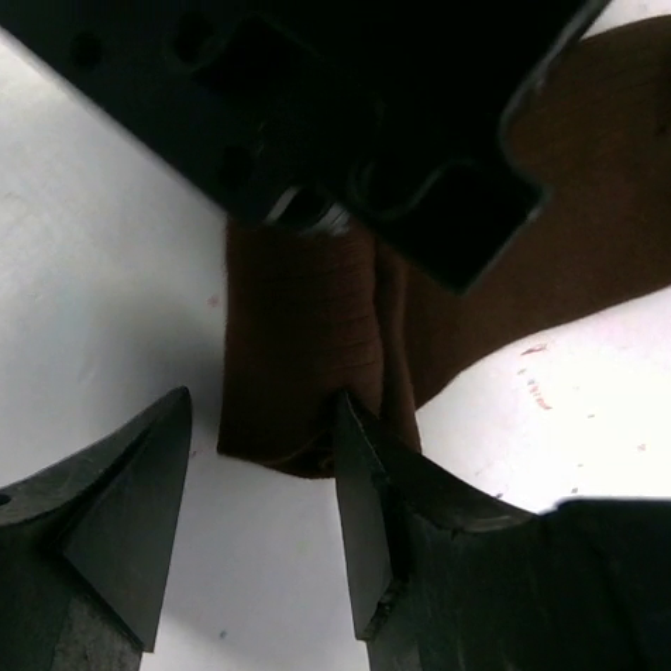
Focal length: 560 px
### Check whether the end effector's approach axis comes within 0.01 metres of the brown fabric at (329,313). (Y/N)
N

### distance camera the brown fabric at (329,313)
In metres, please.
0.144

